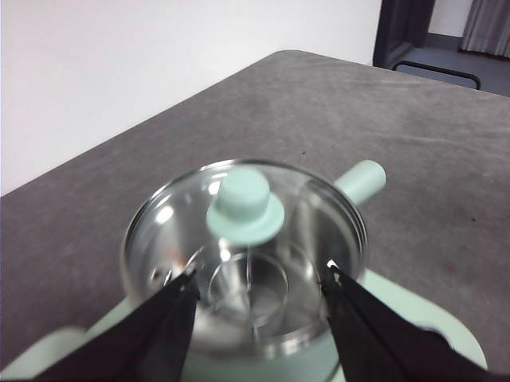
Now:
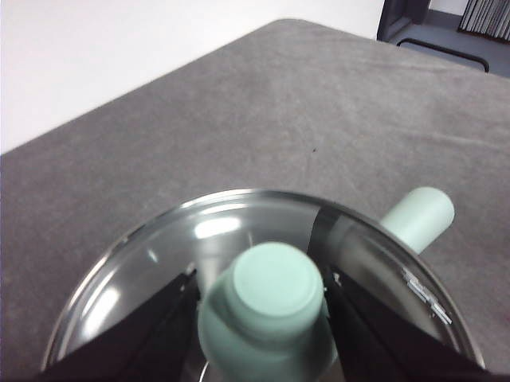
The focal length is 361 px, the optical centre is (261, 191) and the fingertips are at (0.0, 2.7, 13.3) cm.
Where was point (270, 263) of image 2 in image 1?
[244, 181]
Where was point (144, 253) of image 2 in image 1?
[182, 195]
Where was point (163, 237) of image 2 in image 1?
[193, 188]
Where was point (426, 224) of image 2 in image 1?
[364, 183]
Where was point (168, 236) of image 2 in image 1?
[195, 188]
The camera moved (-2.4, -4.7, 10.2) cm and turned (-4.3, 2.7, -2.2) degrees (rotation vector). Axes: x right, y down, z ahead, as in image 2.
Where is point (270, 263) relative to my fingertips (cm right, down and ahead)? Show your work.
Match in image 1: (244, 181)
Lens distortion: small
Without the rotation = (244, 181) rotated by (4.3, -2.7, 2.2) degrees = (228, 153)
Shift in y = 153 - 263 = -110 px
Pixels from centre = 153 - 191 = -38 px
Depth = (focal length · move down - pixels from centre · move ahead) / shift = (361 · (-4.7) - (-38) · 10.2) / (-110) = (-1696.7 - (-387.6)) / (-110) = -1309.1 / (-110) = 11.9 cm
Right of the camera = (x - centre x) · depth / focal length = (270 - 261) · 11.9 / 361 = 0.3 cm
Down from the camera = (y - centre y) · depth / focal length = (263 - 191) · 11.9 / 361 = 2.4 cm
Offset = (right, down, depth) - fingertips = (0.3, 2.4, 11.9) - (0.0, 2.7, 13.3) = (0.3, -0.3, -1.4) cm
Would the fingertips close on that exact spot? yes
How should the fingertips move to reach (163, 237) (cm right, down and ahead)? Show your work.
Match in image 1: (193, 188)
Lens distortion: small
Without the rotation = (193, 188) rotated by (4.3, -2.7, 2.2) degrees = (176, 158)
Shift in y = 158 - 237 = -79 px
Pixels from centre = 158 - 191 = -33 px
Depth = (focal length · move down - pixels from centre · move ahead) / shift = (361 · (-4.7) - (-33) · 10.2) / (-79) = (-1696.7 - (-336.6)) / (-79) = -1360.1 / (-79) = 17.2 cm
Right of the camera = (x - centre x) · depth / focal length = (163 - 261) · 17.2 / 361 = -4.7 cm
Down from the camera = (y - centre y) · depth / focal length = (237 - 191) · 17.2 / 361 = 2.2 cm
Offset = (right, down, depth) - fingertips = (-4.7, 2.2, 17.2) - (0.0, 2.7, 13.3) = (-4.7, -0.5, 3.9) cm
Would the fingertips close on that exact spot? no
